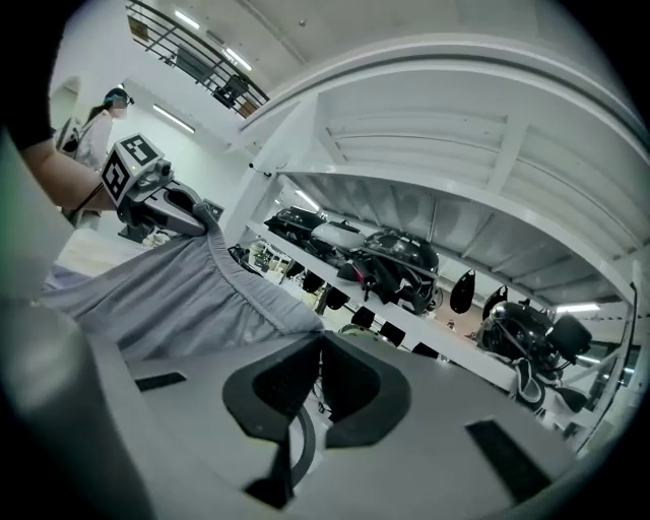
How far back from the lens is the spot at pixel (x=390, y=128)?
1241 millimetres.

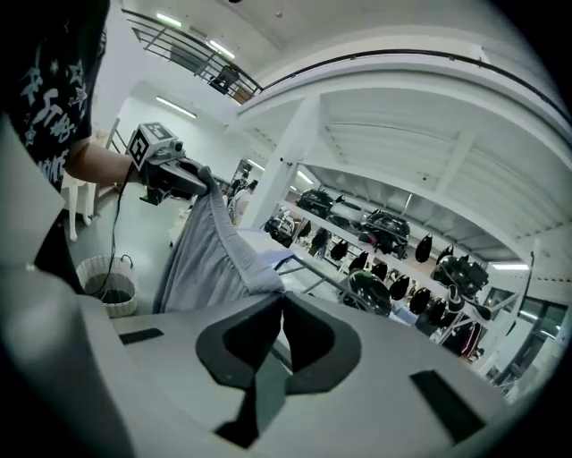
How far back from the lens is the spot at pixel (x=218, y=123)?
3312 millimetres.

